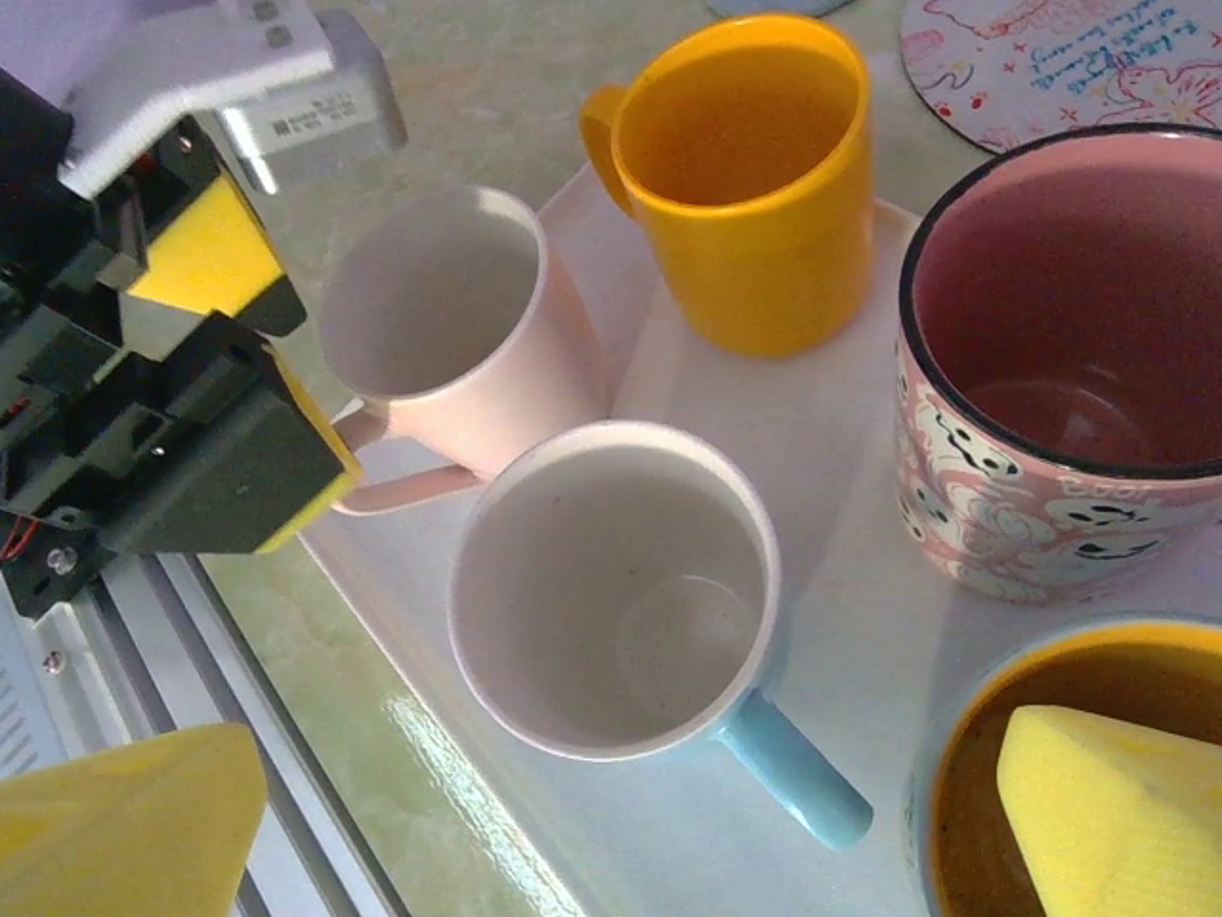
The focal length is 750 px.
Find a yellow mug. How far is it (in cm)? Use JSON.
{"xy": [755, 182], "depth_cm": 30.5}
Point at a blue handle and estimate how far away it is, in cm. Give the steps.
Location: (799, 772)
Opposite edges: (774, 795), (818, 752)
Span in pixels = √((818 - 774)² + (795 - 752)²) = 62 px
True span ≈ 1.3 cm
Depth = focal length × true span / span in pixels = 750 × 1.3 / 62 = 15.7 cm
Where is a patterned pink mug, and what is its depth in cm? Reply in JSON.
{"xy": [1070, 383], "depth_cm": 25.0}
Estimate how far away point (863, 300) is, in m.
0.290
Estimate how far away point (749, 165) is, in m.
0.298
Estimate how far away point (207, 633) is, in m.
0.340
